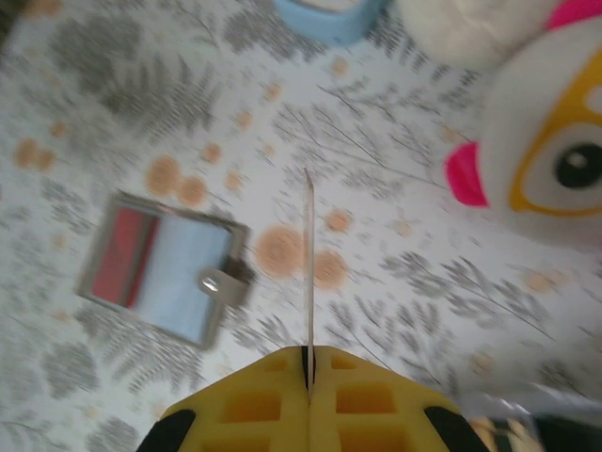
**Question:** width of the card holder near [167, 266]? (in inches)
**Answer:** about 4.1 inches

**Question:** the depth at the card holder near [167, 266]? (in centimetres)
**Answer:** about 31.9 centimetres

